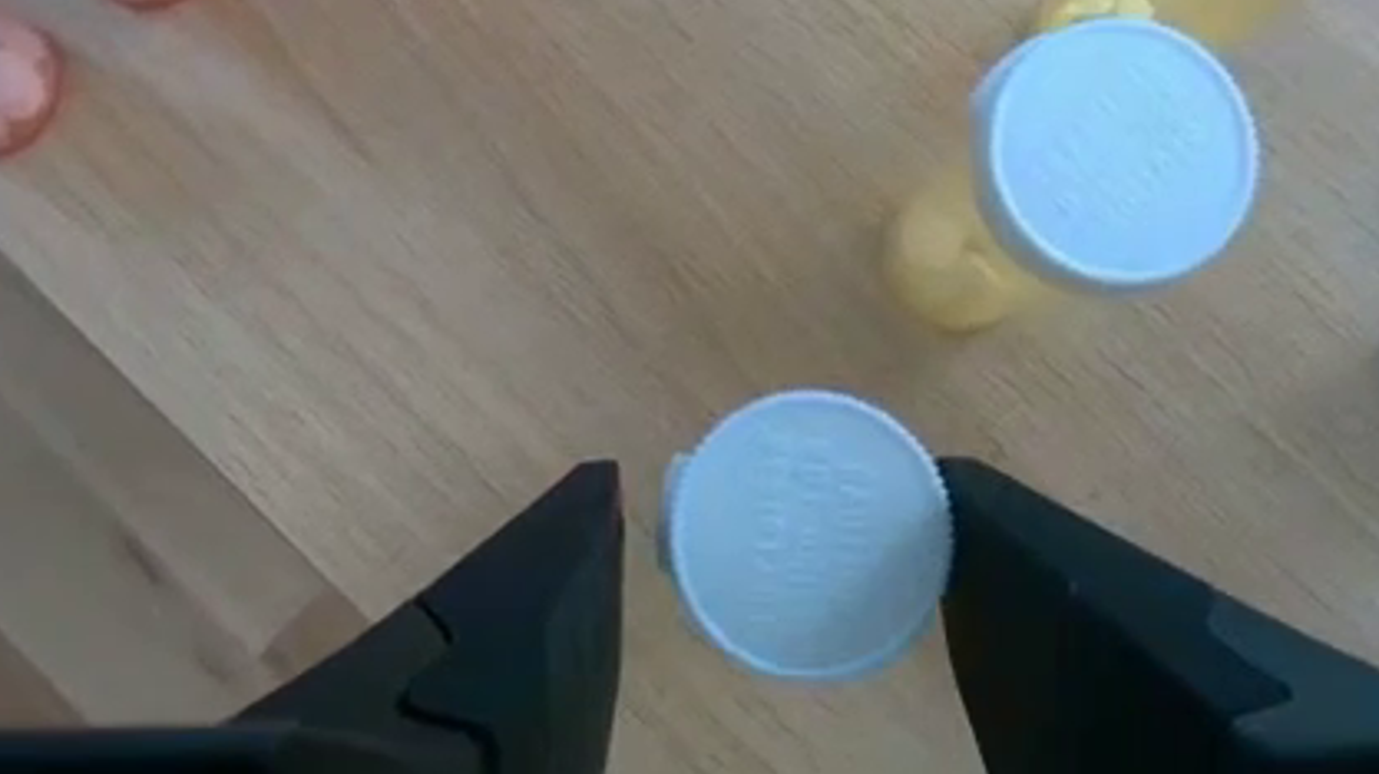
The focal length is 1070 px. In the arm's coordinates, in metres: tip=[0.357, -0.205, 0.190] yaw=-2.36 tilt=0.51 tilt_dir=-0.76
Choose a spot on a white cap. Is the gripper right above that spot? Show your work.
White cap: pixel (808, 511)
Going straight down, the gripper lands at: (797, 500)
Gap right in the image: about -0.001 m
Gap up in the image: about -0.001 m
Image right, in the arm's axes = (cos(yaw), sin(yaw)) = (cos(-2.36), sin(-2.36)) = (-0.710, -0.704)
Image up, in the arm's axes = (-sin(yaw), cos(yaw)) = (0.704, -0.710)
Move = gap right * image right + gap up * image up = -0.001 * (-0.710, -0.704) + (-0.001) * (0.704, -0.710) = (0.000, 0.001) m
Goal = tip + move = (0.357, -0.205) + (0.000, 0.001) = (0.357, -0.204) m
Length of the move = sqrt(0.000^2 + 0.001^2) = 0.001 m
Lined up (within 0.02 m)? 0.001 < 0.02, so yes
